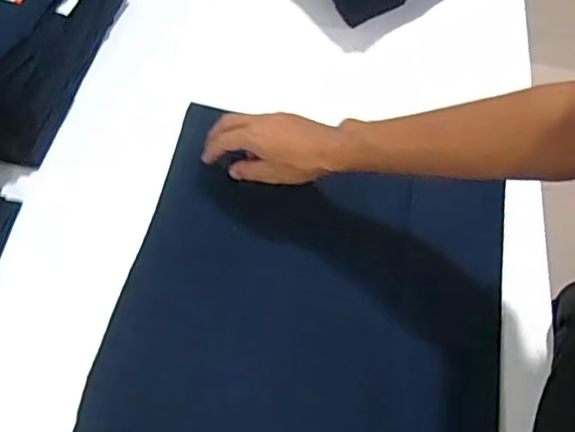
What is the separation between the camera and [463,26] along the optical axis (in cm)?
88.5

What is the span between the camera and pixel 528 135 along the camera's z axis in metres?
0.476

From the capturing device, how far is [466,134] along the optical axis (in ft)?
1.663

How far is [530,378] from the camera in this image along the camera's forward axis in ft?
2.041

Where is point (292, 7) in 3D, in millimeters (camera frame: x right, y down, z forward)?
(10, -307, 803)

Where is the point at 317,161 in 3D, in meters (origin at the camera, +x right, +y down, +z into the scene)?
(0.032, -0.060, 0.583)

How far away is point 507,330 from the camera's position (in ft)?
2.173

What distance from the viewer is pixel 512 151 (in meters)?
0.489

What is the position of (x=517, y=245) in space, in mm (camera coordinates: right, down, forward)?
(268, 28, 667)

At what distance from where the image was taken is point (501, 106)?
48.8cm

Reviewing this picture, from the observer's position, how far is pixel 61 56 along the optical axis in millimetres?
660

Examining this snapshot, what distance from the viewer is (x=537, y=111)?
1.536 feet
